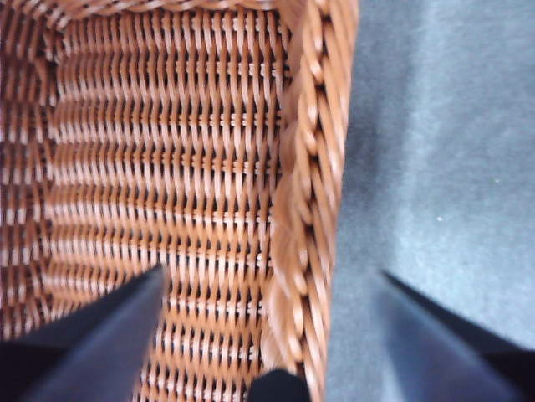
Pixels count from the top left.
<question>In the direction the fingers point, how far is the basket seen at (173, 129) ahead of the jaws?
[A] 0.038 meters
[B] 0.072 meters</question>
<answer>[B] 0.072 meters</answer>
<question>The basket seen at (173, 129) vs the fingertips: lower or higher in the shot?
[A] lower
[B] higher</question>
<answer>[B] higher</answer>
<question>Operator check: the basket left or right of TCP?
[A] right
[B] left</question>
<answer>[B] left</answer>
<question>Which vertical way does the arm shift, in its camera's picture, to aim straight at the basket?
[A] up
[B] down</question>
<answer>[A] up</answer>
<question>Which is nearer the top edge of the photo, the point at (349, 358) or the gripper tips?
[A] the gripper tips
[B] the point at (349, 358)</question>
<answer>[A] the gripper tips</answer>
